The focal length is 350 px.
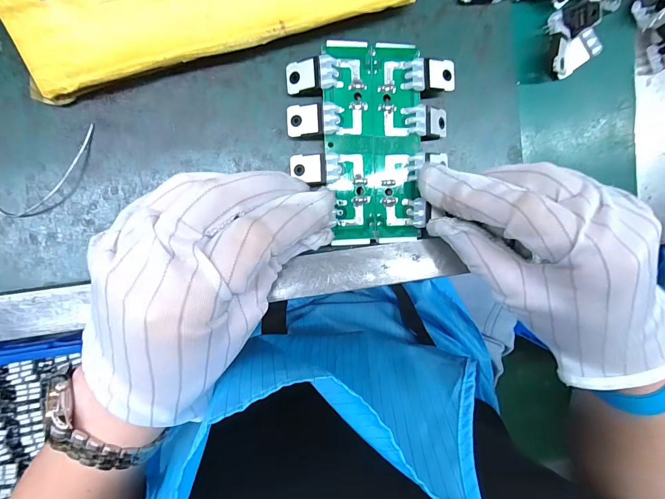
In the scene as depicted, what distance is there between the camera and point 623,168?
0.220 m

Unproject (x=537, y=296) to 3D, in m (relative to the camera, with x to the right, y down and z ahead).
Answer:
(0.102, 0.023, 0.176)

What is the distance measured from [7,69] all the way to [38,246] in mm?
91

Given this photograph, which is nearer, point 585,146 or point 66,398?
point 66,398

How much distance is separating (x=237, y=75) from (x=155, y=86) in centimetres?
4.4

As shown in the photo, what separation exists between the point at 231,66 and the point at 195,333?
0.474ft

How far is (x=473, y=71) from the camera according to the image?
0.683ft

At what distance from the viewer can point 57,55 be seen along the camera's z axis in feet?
0.550

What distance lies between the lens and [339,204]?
19.4 cm

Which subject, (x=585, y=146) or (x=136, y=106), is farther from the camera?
(x=585, y=146)

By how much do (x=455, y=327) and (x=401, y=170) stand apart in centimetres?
25.8

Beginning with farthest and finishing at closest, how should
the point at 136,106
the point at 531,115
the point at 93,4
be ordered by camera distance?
the point at 531,115 → the point at 136,106 → the point at 93,4

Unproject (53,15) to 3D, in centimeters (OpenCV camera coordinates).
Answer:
(-12.8, -10.7, 16.1)

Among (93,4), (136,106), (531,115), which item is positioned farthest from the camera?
(531,115)

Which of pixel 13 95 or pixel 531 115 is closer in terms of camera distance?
pixel 13 95

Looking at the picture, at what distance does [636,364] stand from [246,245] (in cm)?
21.0

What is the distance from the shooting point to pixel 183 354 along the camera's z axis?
0.447 ft

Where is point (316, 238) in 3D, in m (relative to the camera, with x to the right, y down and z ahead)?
(-0.008, -0.005, 0.175)

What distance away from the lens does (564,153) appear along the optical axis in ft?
0.726

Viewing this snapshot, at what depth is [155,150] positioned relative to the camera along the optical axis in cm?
19.3

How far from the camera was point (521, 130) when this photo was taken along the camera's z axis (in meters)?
0.216

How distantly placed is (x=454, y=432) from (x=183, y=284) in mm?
145

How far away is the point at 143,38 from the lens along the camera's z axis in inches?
6.63
